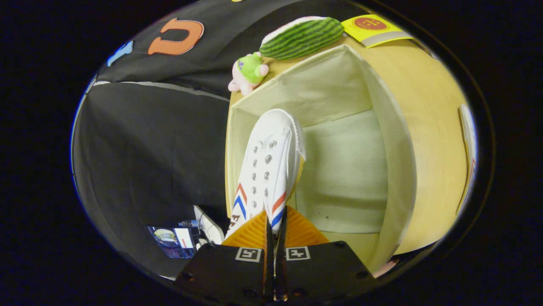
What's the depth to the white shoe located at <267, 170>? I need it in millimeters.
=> Maybe 126 mm.
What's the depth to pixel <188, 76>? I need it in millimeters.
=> Maybe 671 mm.
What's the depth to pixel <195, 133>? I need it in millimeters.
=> Maybe 872 mm.
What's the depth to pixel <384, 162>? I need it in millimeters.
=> Maybe 185 mm.
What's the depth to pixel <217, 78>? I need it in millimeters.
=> Maybe 770 mm.
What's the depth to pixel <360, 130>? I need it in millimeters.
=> Maybe 219 mm.
